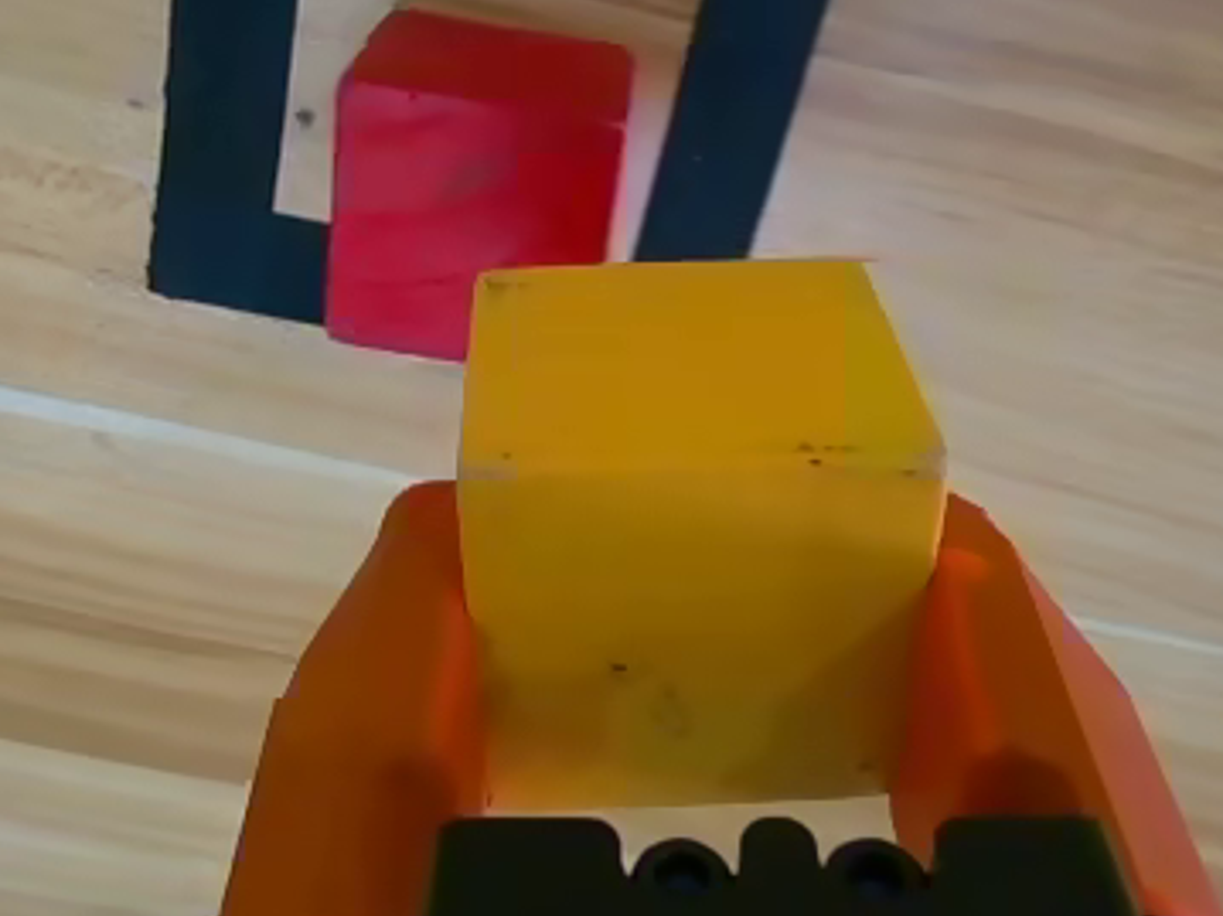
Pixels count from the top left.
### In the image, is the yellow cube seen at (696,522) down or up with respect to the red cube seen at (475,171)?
down

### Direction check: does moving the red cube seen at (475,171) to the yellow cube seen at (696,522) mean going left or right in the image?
right

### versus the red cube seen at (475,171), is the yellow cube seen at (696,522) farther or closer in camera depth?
closer

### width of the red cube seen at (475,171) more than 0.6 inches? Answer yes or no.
yes

